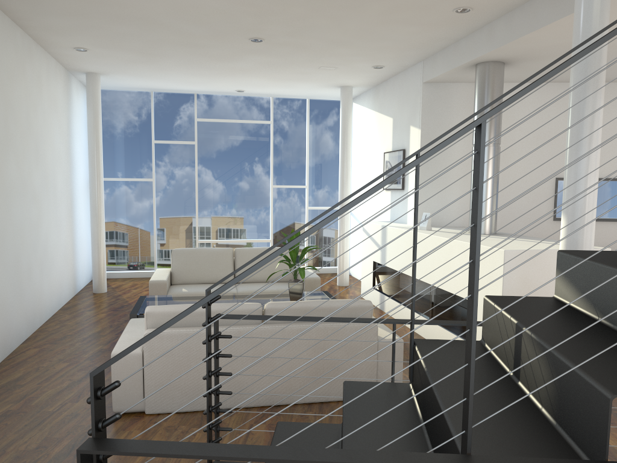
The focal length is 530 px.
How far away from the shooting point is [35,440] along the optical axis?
2.53m

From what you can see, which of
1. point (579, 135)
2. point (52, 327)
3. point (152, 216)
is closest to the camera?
point (579, 135)

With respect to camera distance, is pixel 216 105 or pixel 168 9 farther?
pixel 216 105

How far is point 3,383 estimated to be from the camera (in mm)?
3243

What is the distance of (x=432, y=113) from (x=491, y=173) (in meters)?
1.10

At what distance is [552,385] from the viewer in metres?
1.25

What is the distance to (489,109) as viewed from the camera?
420cm

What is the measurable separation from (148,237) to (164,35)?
10.9 feet

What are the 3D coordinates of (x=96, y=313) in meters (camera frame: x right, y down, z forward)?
(-2.00, 0.64, 5.03)

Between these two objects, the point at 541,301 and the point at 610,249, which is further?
the point at 610,249

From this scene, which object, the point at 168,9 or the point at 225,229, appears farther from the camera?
the point at 225,229

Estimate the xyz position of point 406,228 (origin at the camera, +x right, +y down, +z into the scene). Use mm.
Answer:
(884, -151, 4823)

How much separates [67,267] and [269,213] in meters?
2.77

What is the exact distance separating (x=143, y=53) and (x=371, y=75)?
2.34 meters

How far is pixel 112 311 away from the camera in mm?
5111

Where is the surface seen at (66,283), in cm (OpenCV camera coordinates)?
(-249, 39, 549)

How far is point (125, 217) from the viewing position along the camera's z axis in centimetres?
697

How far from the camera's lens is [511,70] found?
14.7ft

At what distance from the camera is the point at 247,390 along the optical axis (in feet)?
9.54

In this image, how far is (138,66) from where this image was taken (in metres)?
5.39

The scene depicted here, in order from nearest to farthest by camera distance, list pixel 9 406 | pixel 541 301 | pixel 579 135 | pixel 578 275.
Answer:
pixel 578 275 → pixel 541 301 → pixel 579 135 → pixel 9 406

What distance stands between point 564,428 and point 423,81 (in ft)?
14.2

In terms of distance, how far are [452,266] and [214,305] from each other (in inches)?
71.9
